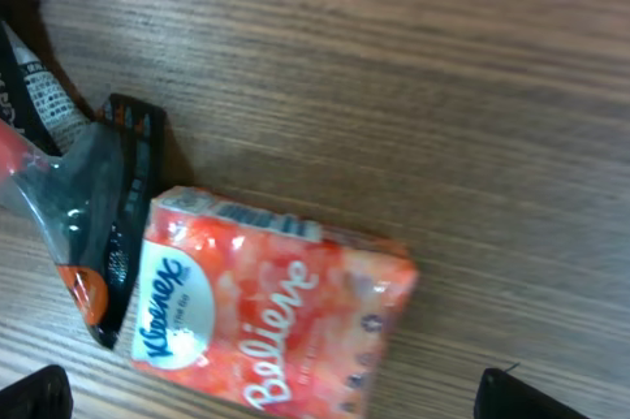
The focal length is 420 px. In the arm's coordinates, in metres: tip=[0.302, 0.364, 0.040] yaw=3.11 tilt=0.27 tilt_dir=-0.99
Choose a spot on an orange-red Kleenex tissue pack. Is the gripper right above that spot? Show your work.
Orange-red Kleenex tissue pack: pixel (271, 319)
Where the gripper would land: (283, 350)
Error right in the picture ≈ -0.003 m
Error up in the picture ≈ 0.008 m
Picture right, in the arm's axes = (cos(yaw), sin(yaw)) = (cos(3.11), sin(3.11)) = (-1.000, 0.032)
Picture up, in the arm's axes = (-sin(yaw), cos(yaw)) = (-0.032, -1.000)
Move = error right × picture right + error up × picture up = -0.003 × (-1.000, 0.032) + 0.008 × (-0.032, -1.000) = (0.003, -0.008) m
New position = tip + move = (0.302, 0.364) + (0.003, -0.008) = (0.305, 0.356) m
Length of the move = √(0.003² + (-0.008)²) = 0.009 m
Lined up (within 0.02 m)? 0.009 < 0.02, so yes
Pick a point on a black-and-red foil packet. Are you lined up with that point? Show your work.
Black-and-red foil packet: pixel (5, 119)
Where the gripper would land: (283, 350)
Error right in the picture ≈ -0.084 m
Error up in the picture ≈ 0.060 m
Picture right, in the arm's axes = (cos(yaw), sin(yaw)) = (cos(3.11), sin(3.11)) = (-1.000, 0.032)
Picture up, in the arm's axes = (-sin(yaw), cos(yaw)) = (-0.032, -1.000)
Move = error right × picture right + error up × picture up = -0.084 × (-1.000, 0.032) + 0.060 × (-0.032, -1.000) = (0.082, -0.063) m
New position = tip + move = (0.302, 0.364) + (0.082, -0.063) = (0.384, 0.301) m
Length of the move = √(0.082² + (-0.063)²) = 0.103 m
Lined up (within 0.02 m)? 0.103 ≥ 0.02, so no
